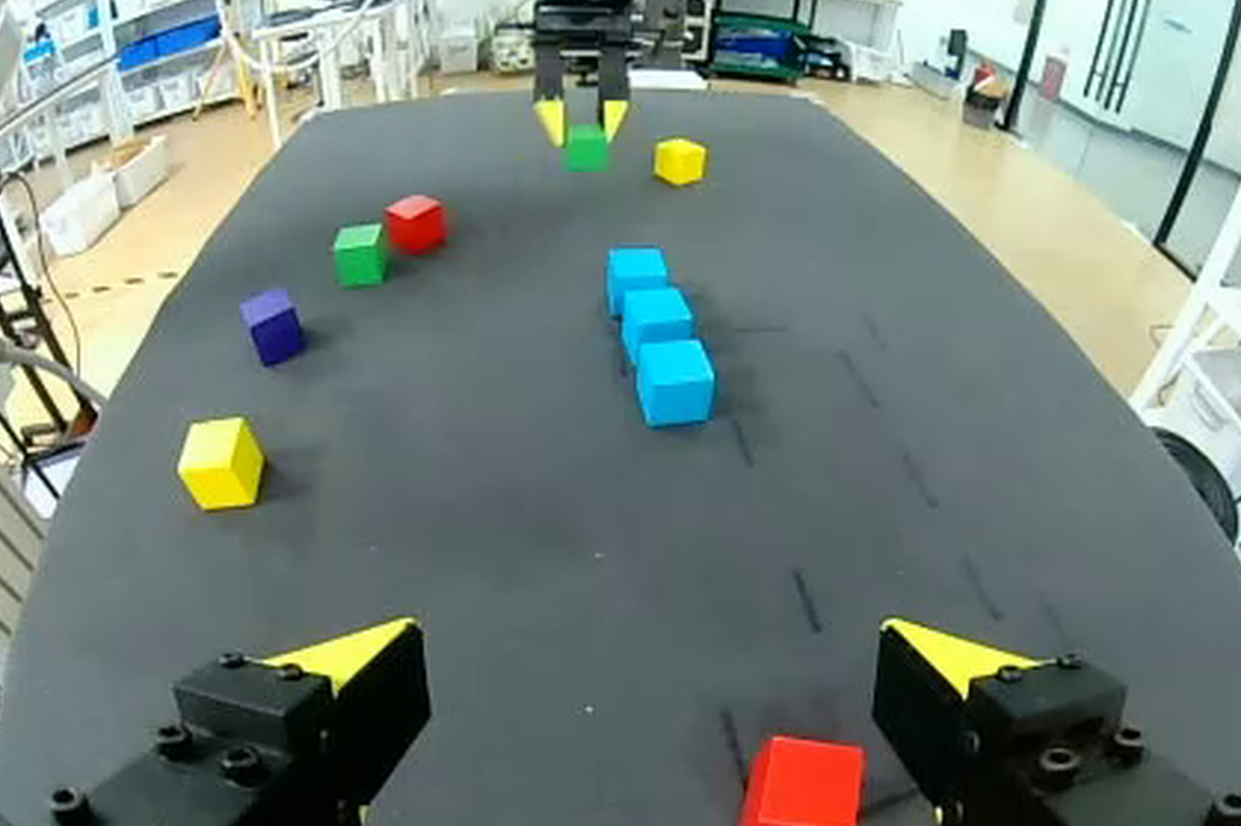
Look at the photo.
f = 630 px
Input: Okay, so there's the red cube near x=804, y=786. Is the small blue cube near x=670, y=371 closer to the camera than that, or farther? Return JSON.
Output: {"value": "farther"}
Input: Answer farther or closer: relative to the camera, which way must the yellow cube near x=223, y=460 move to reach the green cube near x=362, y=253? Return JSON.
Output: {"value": "farther"}
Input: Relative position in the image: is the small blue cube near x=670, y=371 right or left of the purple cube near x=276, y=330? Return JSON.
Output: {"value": "right"}
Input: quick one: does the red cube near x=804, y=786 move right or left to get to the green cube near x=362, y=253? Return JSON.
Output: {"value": "left"}
